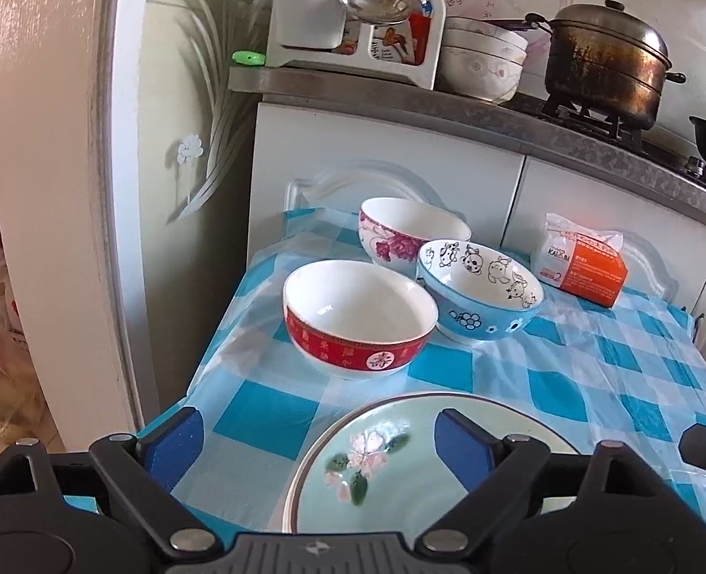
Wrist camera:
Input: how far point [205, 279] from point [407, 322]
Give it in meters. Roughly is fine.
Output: 0.53 meters.
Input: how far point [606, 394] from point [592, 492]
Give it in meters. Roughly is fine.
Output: 0.34 meters.
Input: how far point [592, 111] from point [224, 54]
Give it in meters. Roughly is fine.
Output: 0.68 meters.
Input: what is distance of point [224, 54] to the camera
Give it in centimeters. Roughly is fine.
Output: 59 centimeters.
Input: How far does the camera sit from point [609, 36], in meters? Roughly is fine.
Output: 0.57 meters.
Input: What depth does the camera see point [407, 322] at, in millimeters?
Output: 326 millimeters.
